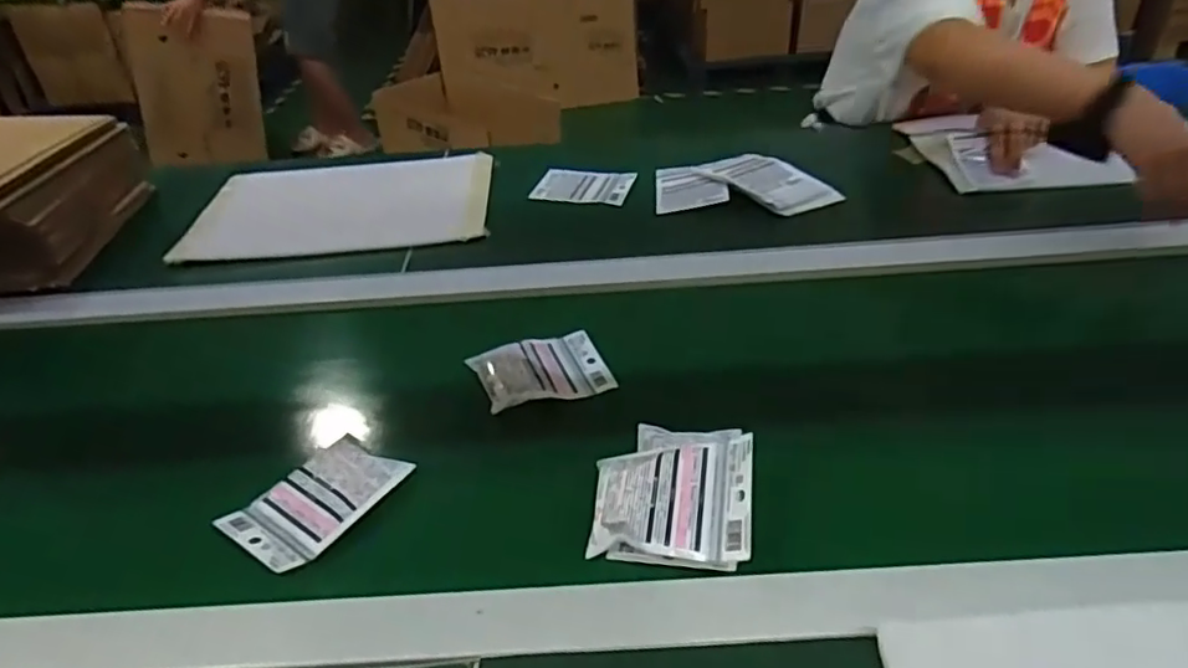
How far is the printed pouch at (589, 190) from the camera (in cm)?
106.9
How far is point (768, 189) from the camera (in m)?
1.001
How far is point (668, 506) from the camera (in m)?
0.554
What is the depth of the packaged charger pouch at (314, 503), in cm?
60.4
